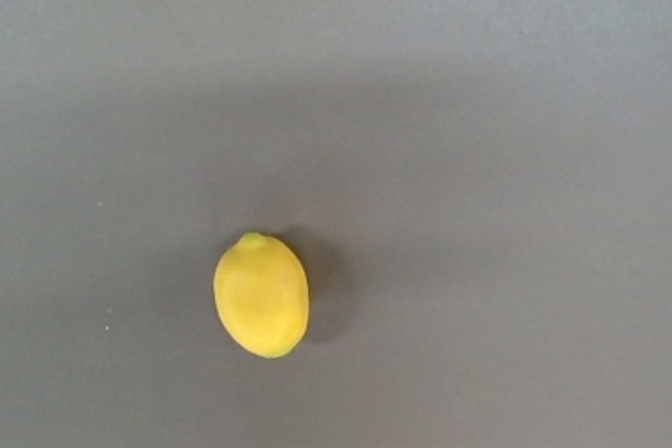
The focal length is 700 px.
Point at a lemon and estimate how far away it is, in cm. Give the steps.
Pixel: (260, 280)
Edge pixels: (261, 235), (261, 355)
Size in the image = 355 - 235 = 120 px
Actual size ≈ 8.4 cm
Depth = focal length · actual size / size in the image = 700 · 8.4 / 120 = 49.0 cm
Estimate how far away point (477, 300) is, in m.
0.519
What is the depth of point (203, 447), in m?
0.573
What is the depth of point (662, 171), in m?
0.480
